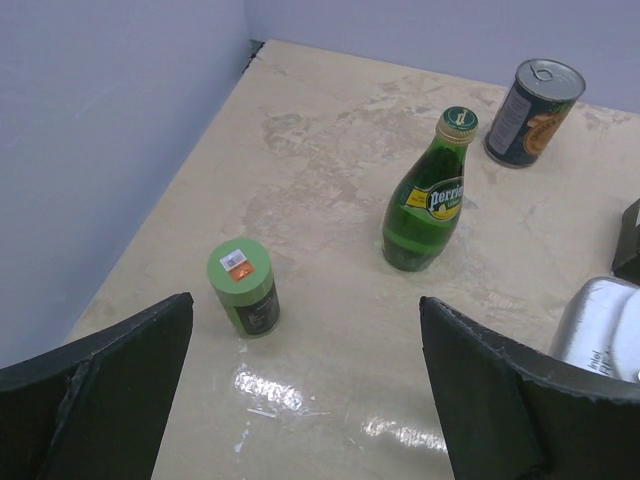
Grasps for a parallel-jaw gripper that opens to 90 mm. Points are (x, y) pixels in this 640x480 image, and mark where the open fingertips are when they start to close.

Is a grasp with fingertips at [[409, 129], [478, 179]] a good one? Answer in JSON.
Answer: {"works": true}

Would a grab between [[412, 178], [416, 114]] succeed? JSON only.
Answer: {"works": false, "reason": "slips"}

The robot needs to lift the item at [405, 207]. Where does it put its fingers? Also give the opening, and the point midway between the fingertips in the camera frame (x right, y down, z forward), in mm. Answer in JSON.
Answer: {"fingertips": [[411, 146], [482, 166]], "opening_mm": 55, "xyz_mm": [91, -66, 295]}

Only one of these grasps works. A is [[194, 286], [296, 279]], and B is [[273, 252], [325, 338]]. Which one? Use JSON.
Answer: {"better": "A", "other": "slips"}

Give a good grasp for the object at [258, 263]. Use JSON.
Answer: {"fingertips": [[203, 297], [284, 267]]}

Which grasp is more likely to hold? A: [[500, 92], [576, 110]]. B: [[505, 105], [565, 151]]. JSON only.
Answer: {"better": "A", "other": "finger_hits_object"}

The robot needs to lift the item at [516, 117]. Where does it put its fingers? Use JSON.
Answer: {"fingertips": [[501, 87], [575, 116]]}

